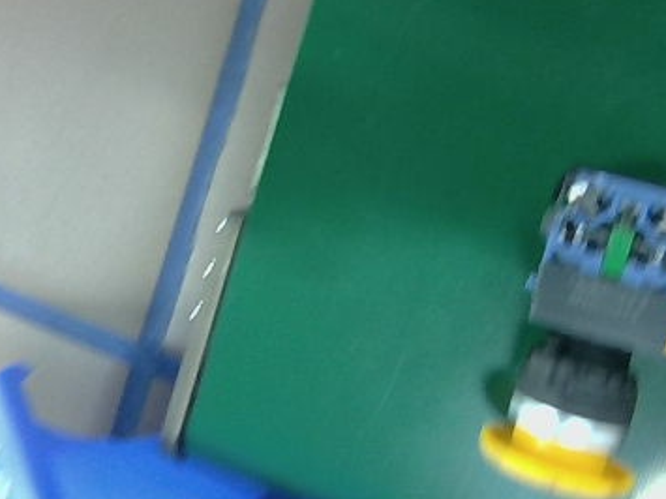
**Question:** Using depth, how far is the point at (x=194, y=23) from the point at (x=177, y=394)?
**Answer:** 146 millimeters.

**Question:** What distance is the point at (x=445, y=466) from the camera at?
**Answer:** 253 millimeters.

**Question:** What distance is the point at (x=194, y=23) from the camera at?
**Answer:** 335 millimeters.

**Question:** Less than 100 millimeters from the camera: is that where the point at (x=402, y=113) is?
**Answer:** No.

